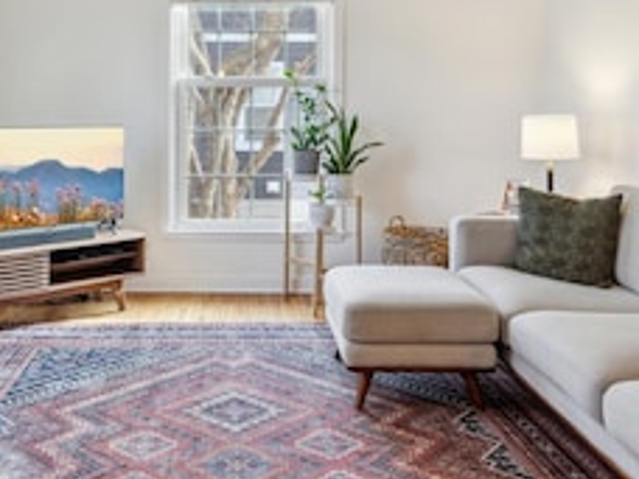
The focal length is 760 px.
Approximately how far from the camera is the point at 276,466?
2.61 metres

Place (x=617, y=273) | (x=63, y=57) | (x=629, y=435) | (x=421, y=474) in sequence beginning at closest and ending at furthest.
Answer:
(x=629, y=435), (x=421, y=474), (x=617, y=273), (x=63, y=57)

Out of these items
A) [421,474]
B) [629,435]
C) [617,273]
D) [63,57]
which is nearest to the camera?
[629,435]

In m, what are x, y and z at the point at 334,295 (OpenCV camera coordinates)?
(0.04, 0.21, 3.21)

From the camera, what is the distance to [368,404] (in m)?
3.13

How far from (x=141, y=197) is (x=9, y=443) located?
2267 mm

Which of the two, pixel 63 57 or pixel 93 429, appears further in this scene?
pixel 63 57

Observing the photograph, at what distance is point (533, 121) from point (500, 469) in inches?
76.4

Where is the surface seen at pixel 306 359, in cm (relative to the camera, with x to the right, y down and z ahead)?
(-8, 52, 362)

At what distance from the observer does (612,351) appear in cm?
243

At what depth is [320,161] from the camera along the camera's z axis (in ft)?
14.7

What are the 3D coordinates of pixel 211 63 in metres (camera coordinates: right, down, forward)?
(-0.71, -1.14, 4.68)

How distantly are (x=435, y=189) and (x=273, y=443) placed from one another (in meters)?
2.49

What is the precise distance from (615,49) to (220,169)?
237 centimetres

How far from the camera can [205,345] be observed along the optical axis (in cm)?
375

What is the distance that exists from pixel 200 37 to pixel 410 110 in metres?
1.40

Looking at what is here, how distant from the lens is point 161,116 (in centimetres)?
463

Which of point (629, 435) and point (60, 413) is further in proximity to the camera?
point (60, 413)

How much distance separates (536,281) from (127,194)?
8.38 feet

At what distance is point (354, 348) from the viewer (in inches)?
118

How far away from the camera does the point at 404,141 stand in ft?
15.7

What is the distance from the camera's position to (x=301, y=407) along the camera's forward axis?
308 cm

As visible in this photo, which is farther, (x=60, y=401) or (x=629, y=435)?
(x=60, y=401)
